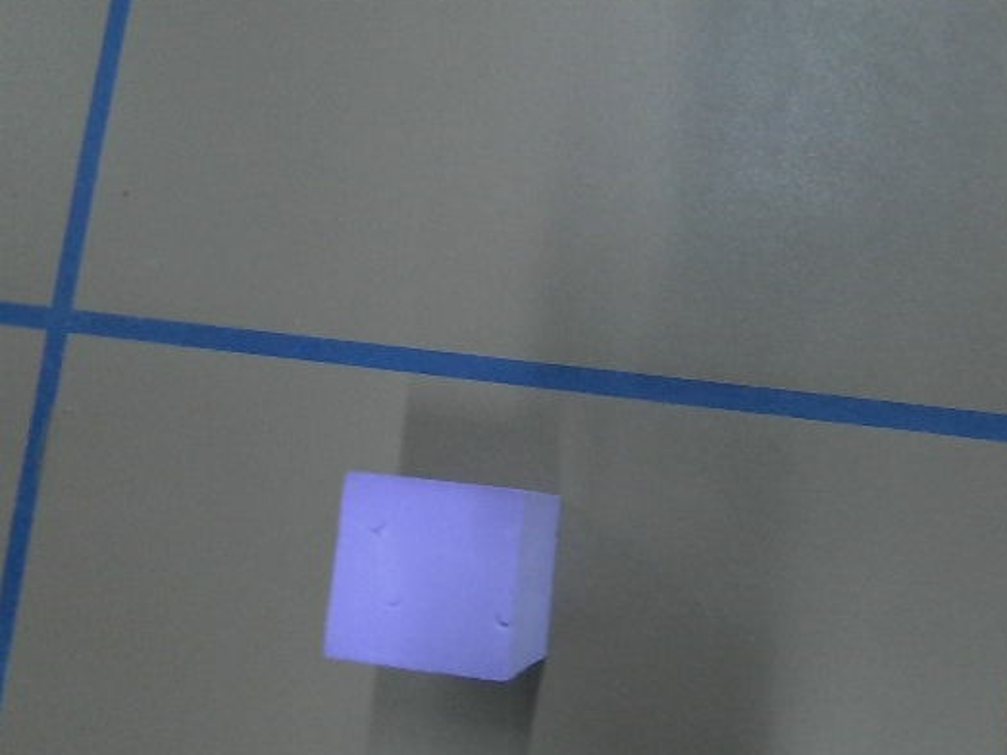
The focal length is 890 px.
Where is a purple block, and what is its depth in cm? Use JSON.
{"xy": [441, 578], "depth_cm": 28.4}
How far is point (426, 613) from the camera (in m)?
0.284
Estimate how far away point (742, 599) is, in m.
0.331
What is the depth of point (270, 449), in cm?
36.1
